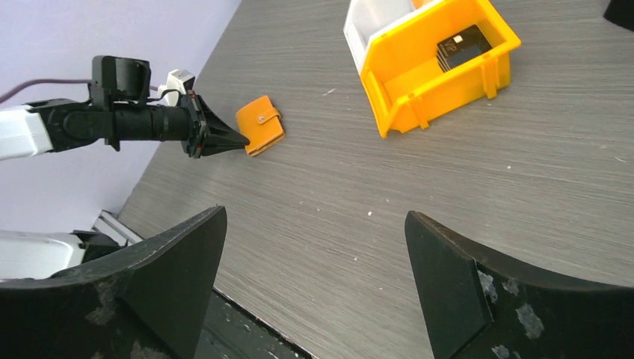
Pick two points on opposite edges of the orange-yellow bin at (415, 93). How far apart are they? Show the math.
Physical size ~ 18.5 cm
Opposite edges: (367, 94), (511, 29)
Apparent size = sqrt((511 - 367)**2 + (94 - 29)**2) = 158 px
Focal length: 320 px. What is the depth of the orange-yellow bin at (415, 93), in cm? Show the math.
Depth = focal length * physical size / apparent size = 320 * 18.5 / 158 = 37.5 cm
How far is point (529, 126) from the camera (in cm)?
37.3
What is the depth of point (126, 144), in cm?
77.1
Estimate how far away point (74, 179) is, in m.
0.708
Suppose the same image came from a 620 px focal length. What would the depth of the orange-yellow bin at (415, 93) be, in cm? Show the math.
Depth = focal length * physical size / apparent size = 620 * 18.5 / 158 = 72.6 cm
